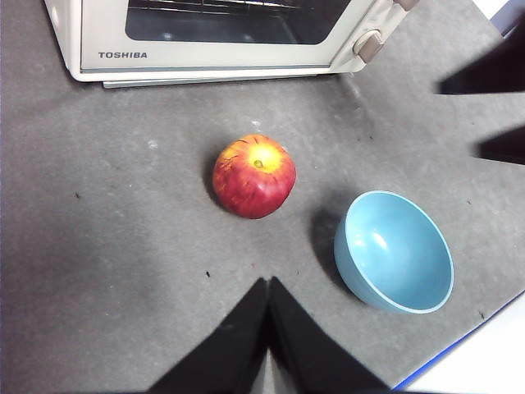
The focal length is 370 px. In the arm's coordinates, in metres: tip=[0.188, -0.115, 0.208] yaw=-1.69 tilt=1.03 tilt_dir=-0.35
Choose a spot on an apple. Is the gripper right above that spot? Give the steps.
Apple: pixel (255, 176)
Where the gripper would land: (173, 386)
Offset right in the image ≈ 0.035 m
Offset up in the image ≈ 0.151 m
Image right, in the arm's axes = (cos(yaw), sin(yaw)) = (cos(-1.69), sin(-1.69)) = (-0.119, -0.993)
Image up, in the arm's axes = (-sin(yaw), cos(yaw)) = (0.993, -0.119)
Move = offset right × image right + offset up × image up = 0.035 × (-0.119, -0.993) + 0.151 × (0.993, -0.119) = (0.146, -0.053) m
Target = tip + move = (0.188, -0.115) + (0.146, -0.053) = (0.334, -0.168) m
Distance to move = √(0.146² + (-0.053)²) = 0.155 m
Lined up (within 0.02 m)? 0.155 ≥ 0.02, so no
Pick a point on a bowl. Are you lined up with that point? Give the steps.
Bowl: pixel (394, 250)
Where the gripper would land: (173, 386)
Offset right in the image ≈ 0.214 m
Offset up in the image ≈ 0.142 m
Image right, in the arm's axes = (cos(yaw), sin(yaw)) = (cos(-1.69), sin(-1.69)) = (-0.119, -0.993)
Image up, in the arm's axes = (-sin(yaw), cos(yaw)) = (0.993, -0.119)
Move = offset right × image right + offset up × image up = 0.214 × (-0.119, -0.993) + 0.142 × (0.993, -0.119) = (0.116, -0.229) m
Target = tip + move = (0.188, -0.115) + (0.116, -0.229) = (0.304, -0.344) m
Distance to move = √(0.116² + (-0.229)²) = 0.257 m
Lined up (within 0.02 m)? 0.257 ≥ 0.02, so no
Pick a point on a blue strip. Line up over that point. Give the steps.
Blue strip: pixel (431, 364)
Where the gripper would land: (173, 386)
Offset right in the image ≈ 0.250 m
Offset up in the image ≈ 0.036 m
Image right, in the arm's axes = (cos(yaw), sin(yaw)) = (cos(-1.69), sin(-1.69)) = (-0.119, -0.993)
Image up, in the arm's axes = (-sin(yaw), cos(yaw)) = (0.993, -0.119)
Move = offset right × image right + offset up × image up = 0.250 × (-0.119, -0.993) + 0.036 × (0.993, -0.119) = (0.006, -0.253) m
Target = tip + move = (0.188, -0.115) + (0.006, -0.253) = (0.194, -0.368) m
Distance to move = √(0.006² + (-0.253)²) = 0.253 m
Lined up already (within 0.02 m)? 0.253 ≥ 0.02, so no
